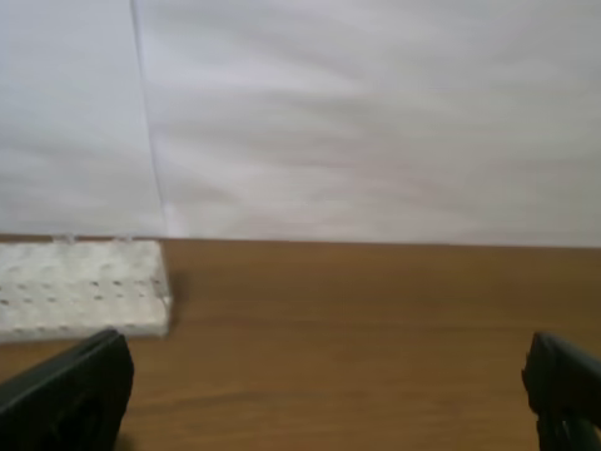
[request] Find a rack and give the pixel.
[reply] (64, 291)
